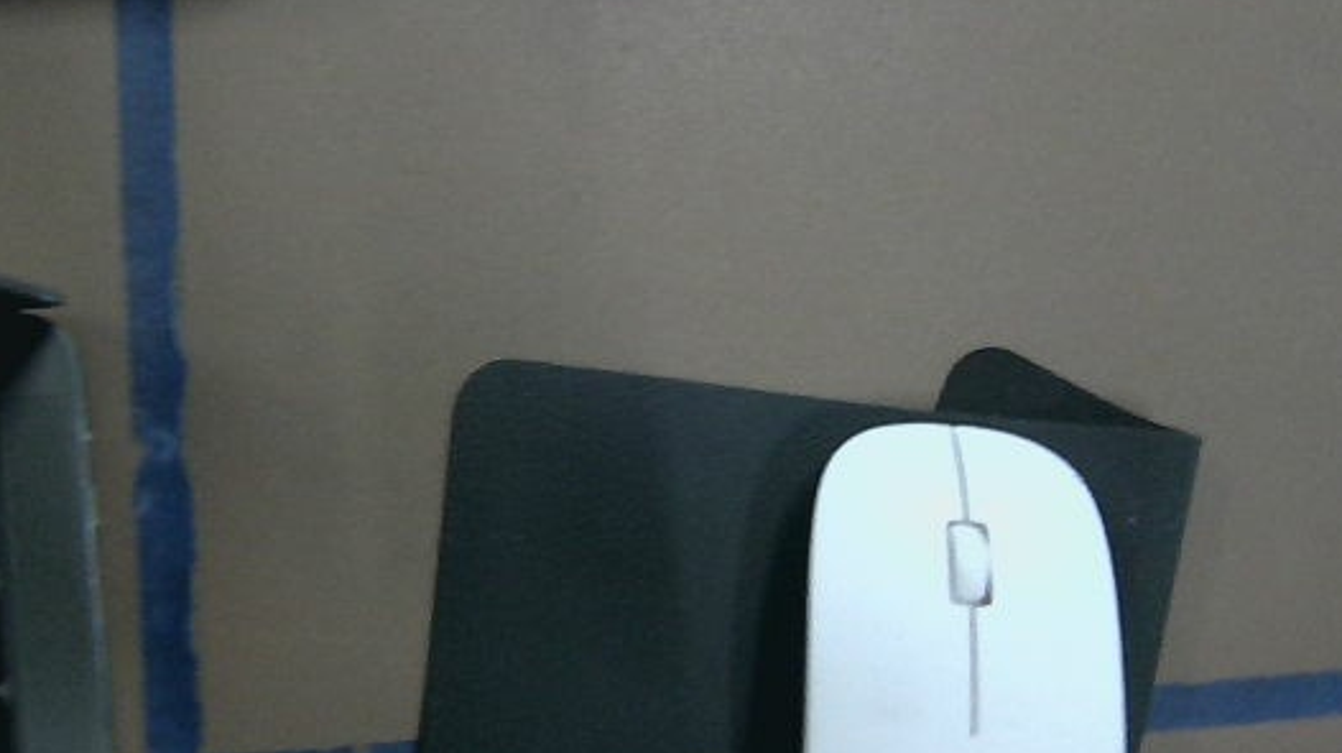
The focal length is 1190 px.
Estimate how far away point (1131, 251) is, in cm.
24.7
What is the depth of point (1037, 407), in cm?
23.9
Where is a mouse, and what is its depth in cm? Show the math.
Location: (963, 718)
Endpoints: (804, 705), (1123, 705)
Span in pixels = 1123 - 804 = 319 px
Actual span ≈ 5.6 cm
Depth = focal length · actual span / span in pixels = 1190 · 5.6 / 319 = 20.9 cm
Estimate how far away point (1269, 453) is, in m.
0.249
